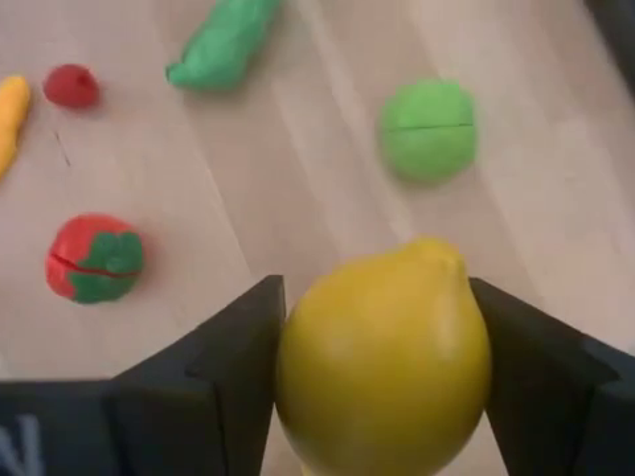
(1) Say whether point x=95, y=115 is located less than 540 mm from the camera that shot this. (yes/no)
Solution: Yes
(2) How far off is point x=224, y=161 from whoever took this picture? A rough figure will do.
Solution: 237 mm
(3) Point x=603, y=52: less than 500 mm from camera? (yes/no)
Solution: Yes
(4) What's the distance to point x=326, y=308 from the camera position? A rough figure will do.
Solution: 83 mm
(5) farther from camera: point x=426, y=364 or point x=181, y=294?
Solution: Point x=181, y=294
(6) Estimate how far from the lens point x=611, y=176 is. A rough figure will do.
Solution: 230 mm
